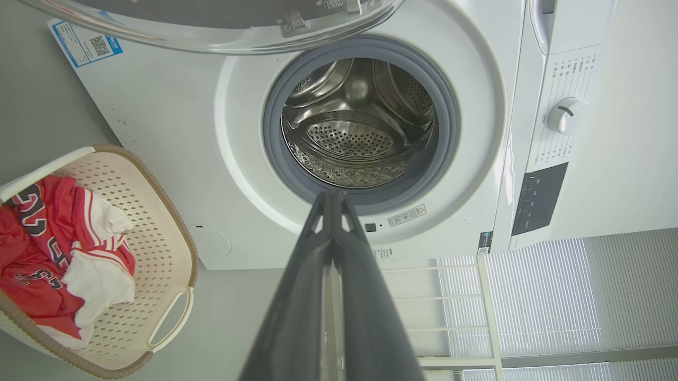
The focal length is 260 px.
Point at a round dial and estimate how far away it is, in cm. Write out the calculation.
Pixel: (568, 112)
Endpoints: (561, 133), (573, 97)
Size in pixels = sqrt((573 - 561)^2 + (133 - 97)^2) = 38 px
True size: about 5.6 cm
Depth = focal length * true size / size in pixels = 260 * 5.6 / 38 = 38.3 cm
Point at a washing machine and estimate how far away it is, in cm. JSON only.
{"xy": [373, 99], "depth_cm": 80.9}
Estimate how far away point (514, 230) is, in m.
0.531
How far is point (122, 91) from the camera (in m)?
0.441
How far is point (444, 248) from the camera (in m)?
0.568
